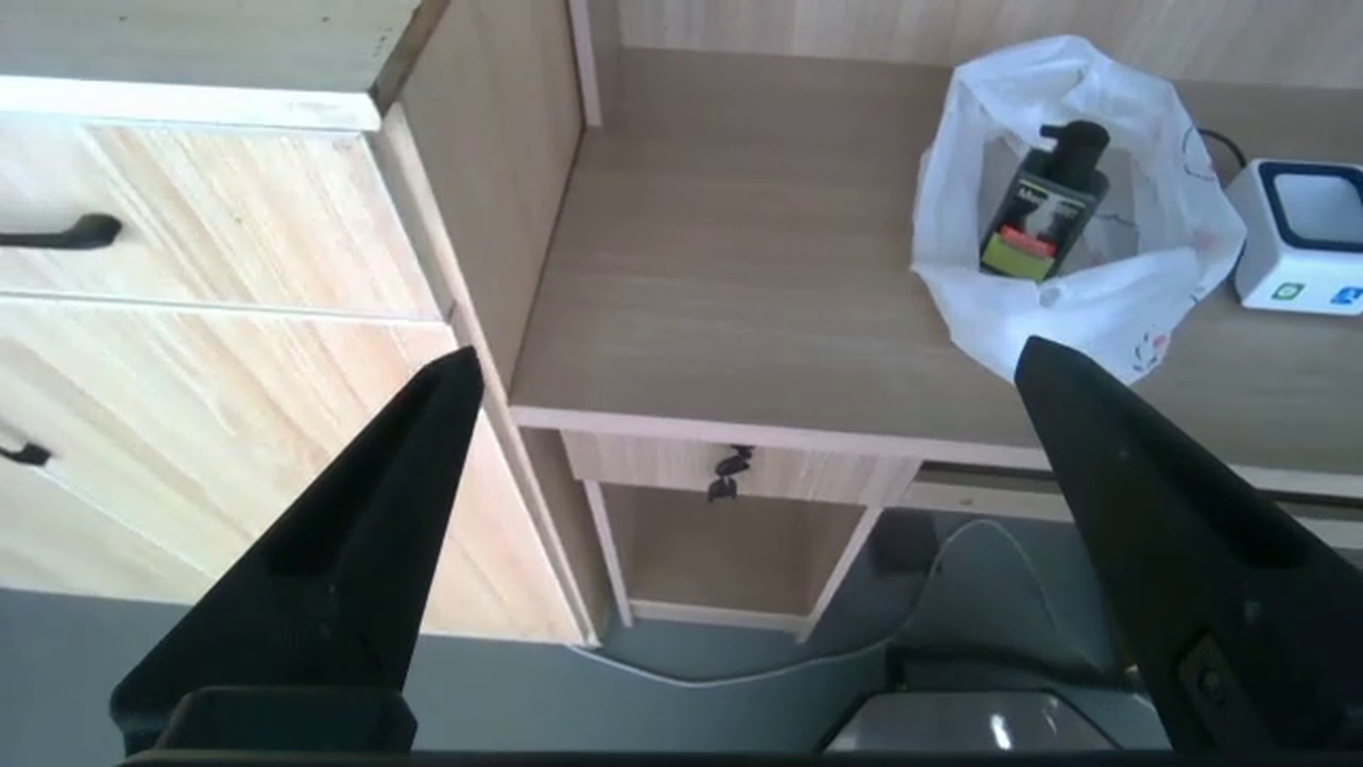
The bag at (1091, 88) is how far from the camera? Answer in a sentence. The distance between the lens and the bag at (1091, 88) is 0.58 metres.
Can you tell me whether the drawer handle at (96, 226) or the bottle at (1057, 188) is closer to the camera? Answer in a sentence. Measured from the camera, the closer of the drawer handle at (96, 226) and the bottle at (1057, 188) is the drawer handle.
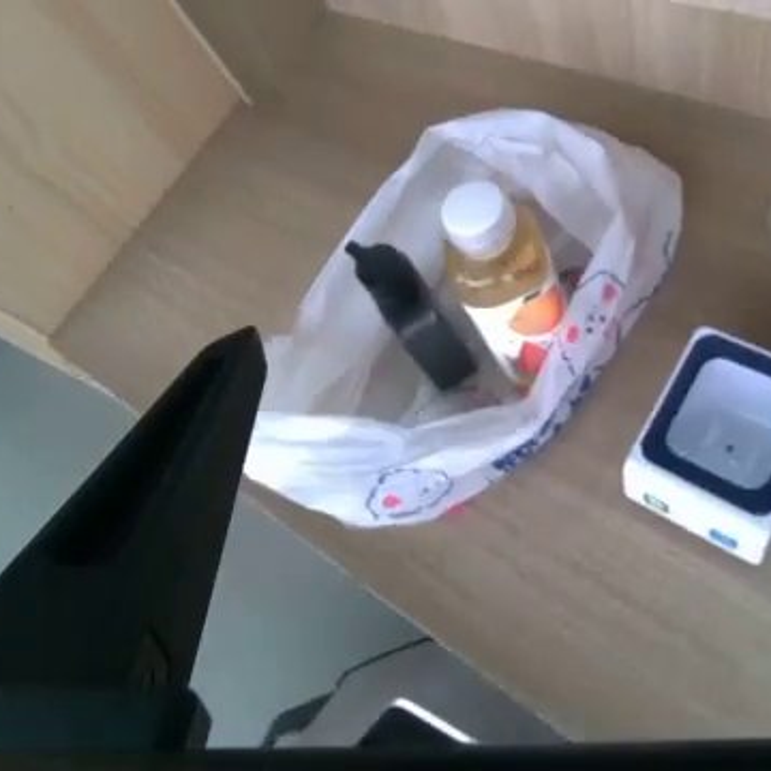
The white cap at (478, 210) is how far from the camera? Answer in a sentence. The distance between the lens and the white cap at (478, 210) is 0.37 metres.
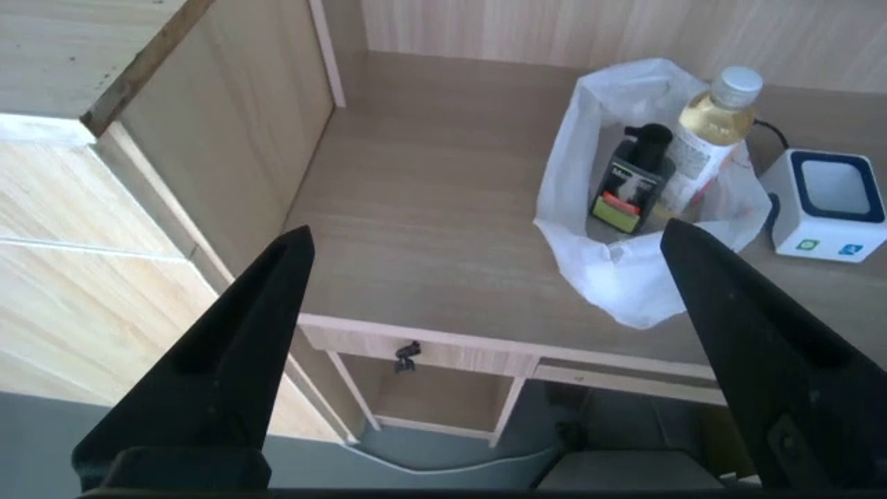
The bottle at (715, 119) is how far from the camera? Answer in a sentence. The distance between the lens and the bottle at (715, 119) is 0.45 metres.
